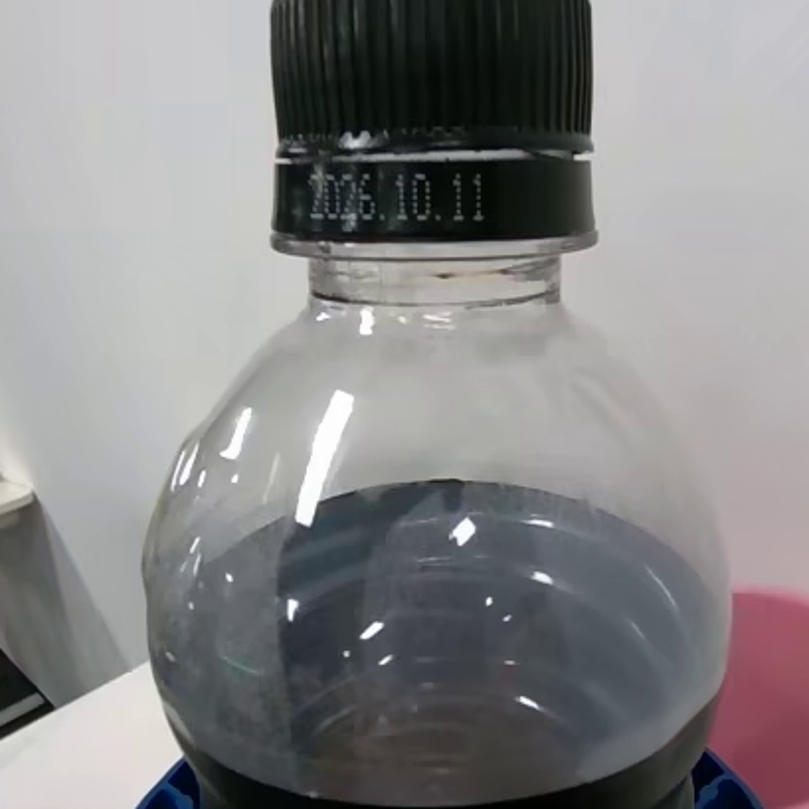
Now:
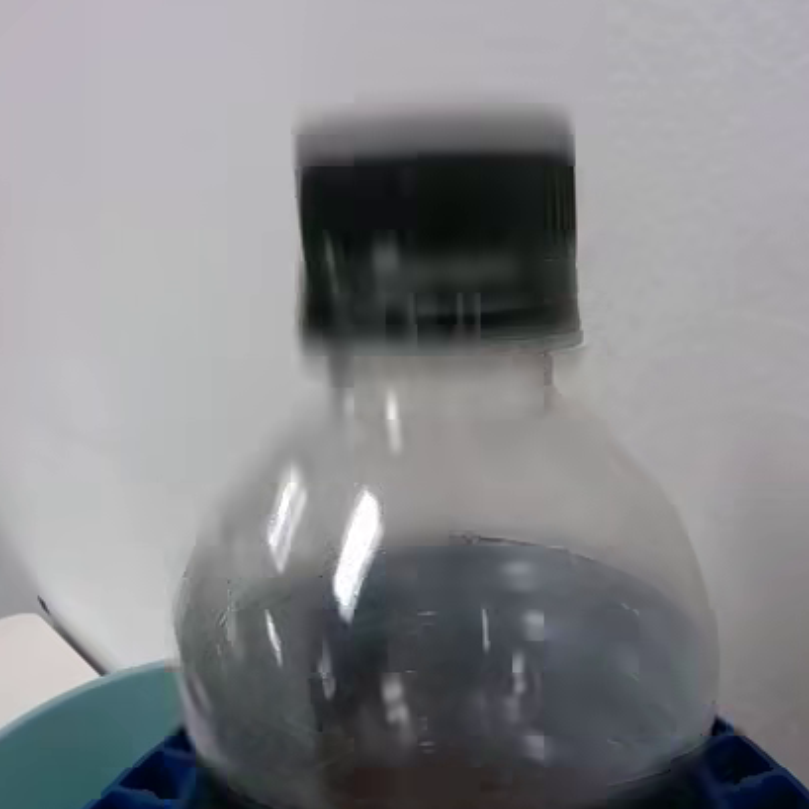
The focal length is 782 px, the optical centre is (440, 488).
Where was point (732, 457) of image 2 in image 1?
[788, 311]
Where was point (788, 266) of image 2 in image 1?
[801, 212]
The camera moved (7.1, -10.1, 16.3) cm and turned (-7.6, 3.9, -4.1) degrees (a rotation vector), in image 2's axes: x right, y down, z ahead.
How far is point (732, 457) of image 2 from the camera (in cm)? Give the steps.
Match in image 1: (788, 311)
Lens distortion: small
With the camera's turn undone = (788, 311) rotated by (7.6, -3.9, 4.1) degrees = (753, 229)
Disparity in y = 229 − 457 = -228 px
Pixels from centre = 229 − 488 = -259 px
Depth = (focal length × move down − pixels from centre × move ahead) ÷ disparity = (782 × (-10.1) − (-259) × 16.3) ÷ (-228) = (-7898.2 − (-4221.7)) ÷ (-228) = -3676.5 ÷ (-228) = 16.1 cm
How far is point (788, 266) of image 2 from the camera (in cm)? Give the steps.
Match in image 1: (801, 212)
Lens distortion: small
With the camera's turn undone = (801, 212) rotated by (7.6, -3.9, 4.1) degrees = (779, 126)
Disparity in y = 126 − 266 = -140 px
Pixels from centre = 126 − 488 = -362 px
Depth = (focal length × move down − pixels from centre × move ahead) ÷ disparity = (782 × (-10.1) − (-362) × 16.3) ÷ (-140) = (-7898.2 − (-5900.6)) ÷ (-140) = -1997.6 ÷ (-140) = 14.3 cm
